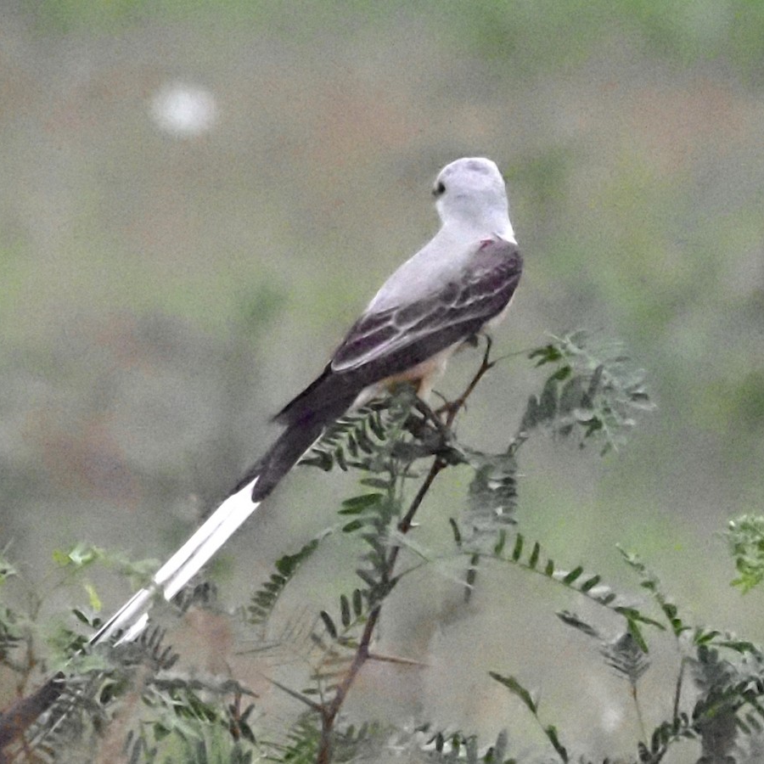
From the look of it, the scissor-tailed flycatcher is 79 centimetres from the camera.
